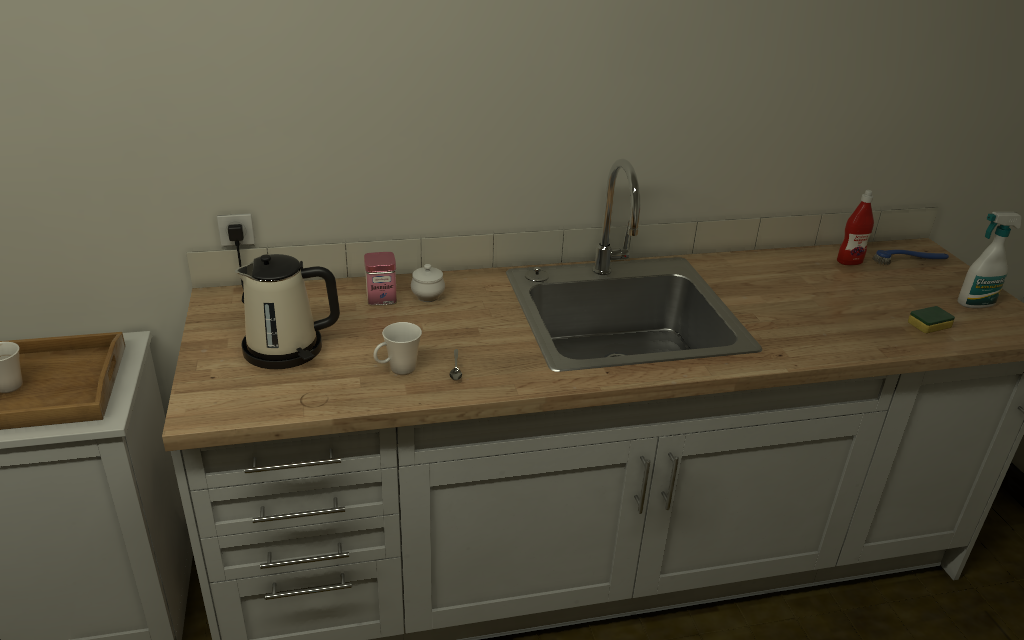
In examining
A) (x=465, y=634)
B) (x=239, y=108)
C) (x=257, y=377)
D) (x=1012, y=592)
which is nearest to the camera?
(x=257, y=377)

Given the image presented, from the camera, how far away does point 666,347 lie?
2.360m

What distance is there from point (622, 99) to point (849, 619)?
1.653 m

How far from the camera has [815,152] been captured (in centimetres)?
240.5

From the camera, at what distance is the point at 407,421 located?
180.3 cm

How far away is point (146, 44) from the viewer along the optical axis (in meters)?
1.881

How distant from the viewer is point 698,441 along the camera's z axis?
2081mm

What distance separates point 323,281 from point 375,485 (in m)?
0.612

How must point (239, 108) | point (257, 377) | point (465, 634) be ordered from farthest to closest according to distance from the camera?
point (465, 634) → point (239, 108) → point (257, 377)

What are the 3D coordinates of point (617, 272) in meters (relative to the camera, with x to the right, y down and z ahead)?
(0.296, -0.133, 2.364)

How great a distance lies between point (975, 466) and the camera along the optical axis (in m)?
2.383

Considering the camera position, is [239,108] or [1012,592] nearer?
[239,108]

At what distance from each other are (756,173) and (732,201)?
10.1 cm

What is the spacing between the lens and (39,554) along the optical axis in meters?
2.024

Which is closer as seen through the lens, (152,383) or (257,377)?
(257,377)

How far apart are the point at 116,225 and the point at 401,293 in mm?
717

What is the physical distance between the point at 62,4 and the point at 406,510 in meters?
1.345

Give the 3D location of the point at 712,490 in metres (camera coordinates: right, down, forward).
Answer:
(0.522, 0.444, 2.195)

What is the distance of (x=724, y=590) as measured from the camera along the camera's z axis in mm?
2518

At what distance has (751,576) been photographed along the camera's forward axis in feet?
7.892

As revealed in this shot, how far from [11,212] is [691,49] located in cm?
171.7

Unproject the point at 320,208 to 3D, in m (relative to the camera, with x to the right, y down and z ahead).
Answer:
(-0.493, -0.287, 2.168)

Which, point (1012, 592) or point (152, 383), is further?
point (1012, 592)
